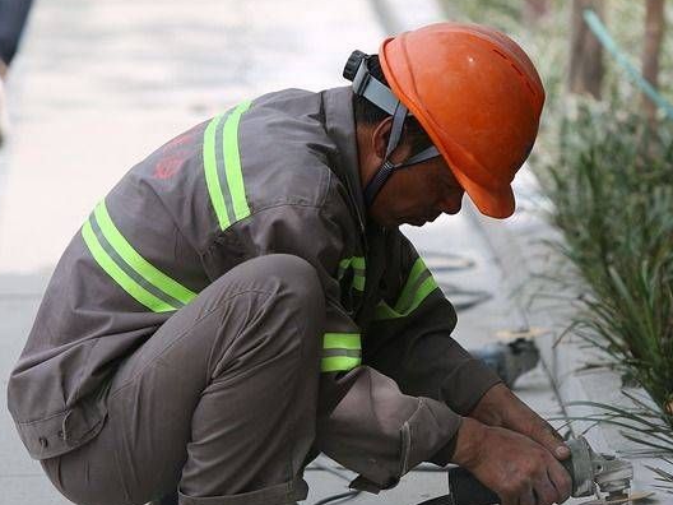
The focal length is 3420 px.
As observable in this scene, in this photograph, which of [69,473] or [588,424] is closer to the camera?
[69,473]

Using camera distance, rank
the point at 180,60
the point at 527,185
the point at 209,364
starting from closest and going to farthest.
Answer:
1. the point at 209,364
2. the point at 527,185
3. the point at 180,60

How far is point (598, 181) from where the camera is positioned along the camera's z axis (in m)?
10.5

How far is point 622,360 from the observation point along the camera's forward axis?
8.44 meters

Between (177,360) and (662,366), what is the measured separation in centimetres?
204

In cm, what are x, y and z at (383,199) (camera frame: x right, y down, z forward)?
(9, -11, 679)

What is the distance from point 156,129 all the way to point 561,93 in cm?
164

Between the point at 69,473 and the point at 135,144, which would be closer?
the point at 69,473

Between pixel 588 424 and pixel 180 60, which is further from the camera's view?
pixel 180 60

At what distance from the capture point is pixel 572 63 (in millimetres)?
13242

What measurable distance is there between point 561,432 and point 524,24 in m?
7.46

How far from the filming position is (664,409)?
7.96 metres

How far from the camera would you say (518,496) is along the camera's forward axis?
6710 mm

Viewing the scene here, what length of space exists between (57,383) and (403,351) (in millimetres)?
1011

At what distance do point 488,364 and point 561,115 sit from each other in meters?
4.01

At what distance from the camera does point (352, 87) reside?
6.81 meters

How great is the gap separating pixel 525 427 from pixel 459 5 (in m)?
9.66

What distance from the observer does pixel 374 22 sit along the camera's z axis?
56.6 ft

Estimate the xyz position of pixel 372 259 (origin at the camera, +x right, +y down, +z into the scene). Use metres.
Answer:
(0.08, 0.01, 7.12)

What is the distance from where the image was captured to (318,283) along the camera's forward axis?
21.1ft

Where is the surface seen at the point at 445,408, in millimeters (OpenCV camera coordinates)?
(215, 308, 6728)

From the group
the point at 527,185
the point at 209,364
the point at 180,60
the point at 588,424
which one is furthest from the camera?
the point at 180,60

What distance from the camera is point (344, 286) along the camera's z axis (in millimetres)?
6926
